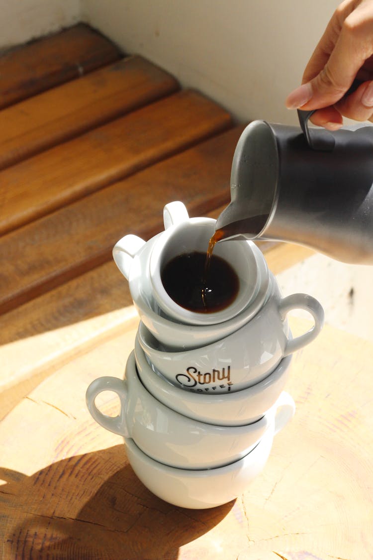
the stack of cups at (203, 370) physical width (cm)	11.0
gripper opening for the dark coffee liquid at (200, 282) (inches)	1.8
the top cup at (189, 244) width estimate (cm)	5.9
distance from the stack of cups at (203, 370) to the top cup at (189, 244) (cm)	7.8
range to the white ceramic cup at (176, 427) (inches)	22.1
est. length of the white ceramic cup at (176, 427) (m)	0.113
